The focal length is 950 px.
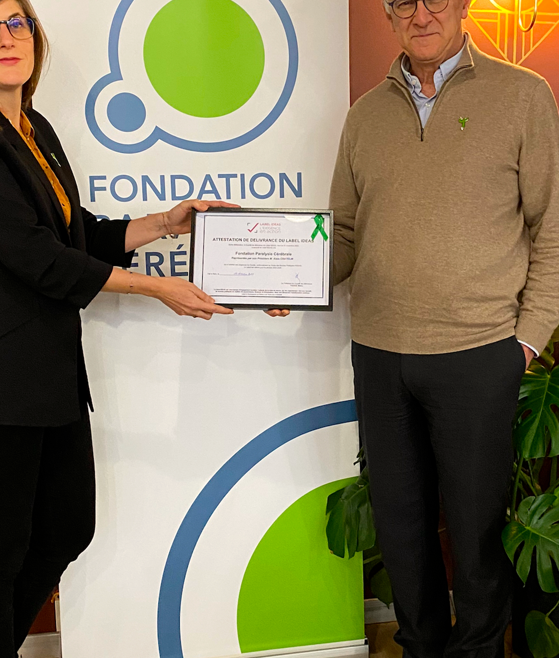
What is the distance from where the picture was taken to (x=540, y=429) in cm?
232

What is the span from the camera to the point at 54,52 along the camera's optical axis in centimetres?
246

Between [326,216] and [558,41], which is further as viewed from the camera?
[558,41]

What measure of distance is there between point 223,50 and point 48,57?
1.48ft

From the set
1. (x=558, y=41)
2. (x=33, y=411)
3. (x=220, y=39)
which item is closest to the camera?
(x=33, y=411)

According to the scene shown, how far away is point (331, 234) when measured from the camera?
233 cm

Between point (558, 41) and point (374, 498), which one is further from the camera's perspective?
point (558, 41)

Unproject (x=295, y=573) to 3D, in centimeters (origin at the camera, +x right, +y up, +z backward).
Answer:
(5, -71, -273)

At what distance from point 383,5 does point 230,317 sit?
912 millimetres

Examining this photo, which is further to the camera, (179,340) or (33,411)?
(179,340)

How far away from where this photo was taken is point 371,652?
2.89m

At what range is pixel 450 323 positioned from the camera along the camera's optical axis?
2203 millimetres

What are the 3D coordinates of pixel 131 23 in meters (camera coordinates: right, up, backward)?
(-0.38, 0.79, -2.48)

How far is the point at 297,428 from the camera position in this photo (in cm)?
267

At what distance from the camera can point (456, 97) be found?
88.1 inches

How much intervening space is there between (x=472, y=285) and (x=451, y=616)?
1293mm

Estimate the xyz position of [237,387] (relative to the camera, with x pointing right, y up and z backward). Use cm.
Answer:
(-11, -16, -263)

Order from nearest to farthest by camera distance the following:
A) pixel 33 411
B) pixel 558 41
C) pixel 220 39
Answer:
pixel 33 411
pixel 220 39
pixel 558 41

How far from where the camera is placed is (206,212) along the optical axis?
2.35m

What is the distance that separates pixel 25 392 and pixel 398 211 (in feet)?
3.15

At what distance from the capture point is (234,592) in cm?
270

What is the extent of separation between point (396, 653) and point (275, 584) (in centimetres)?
48

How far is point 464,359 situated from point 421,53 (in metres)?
0.73
